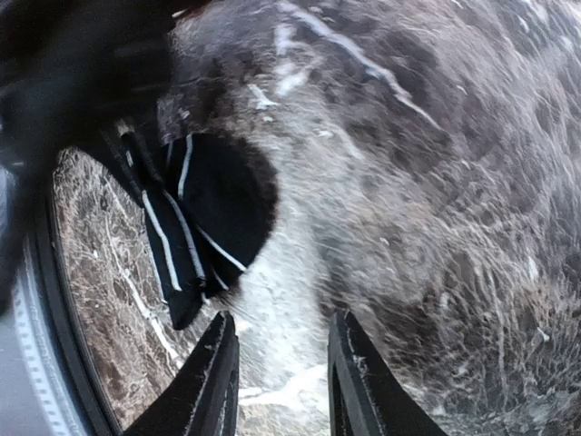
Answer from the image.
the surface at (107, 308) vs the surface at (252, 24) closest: The surface at (252, 24).
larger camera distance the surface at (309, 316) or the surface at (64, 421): The surface at (64, 421).
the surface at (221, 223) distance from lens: 133 millimeters.
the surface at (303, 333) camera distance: 127 millimeters.
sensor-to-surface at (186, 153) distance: 140 millimeters.
